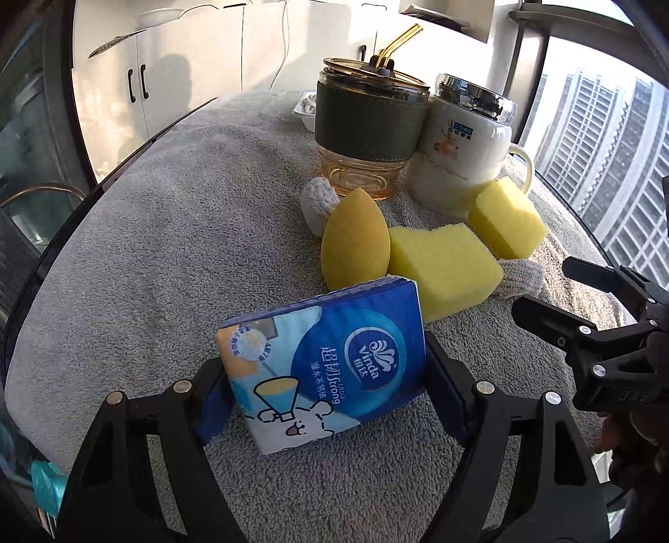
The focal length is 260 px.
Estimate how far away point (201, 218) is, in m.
0.180
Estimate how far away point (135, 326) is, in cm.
11.5
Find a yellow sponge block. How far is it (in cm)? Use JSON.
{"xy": [443, 267], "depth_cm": 13.4}
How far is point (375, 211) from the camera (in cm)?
13.6
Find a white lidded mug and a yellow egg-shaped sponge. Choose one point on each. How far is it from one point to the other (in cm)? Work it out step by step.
White lidded mug: at (464, 142), depth ≈ 16.4 cm
Yellow egg-shaped sponge: at (353, 247), depth ≈ 13.1 cm
Difference across the image ≈ 12.5 cm
Depth difference = 16.4 − 13.1 = 3.3 cm
Total distance = √(difference across the image² + depth difference²) = √(12.5² + 3.3²) = 12.9 cm
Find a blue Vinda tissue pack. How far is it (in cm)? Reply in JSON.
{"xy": [324, 368], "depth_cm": 7.9}
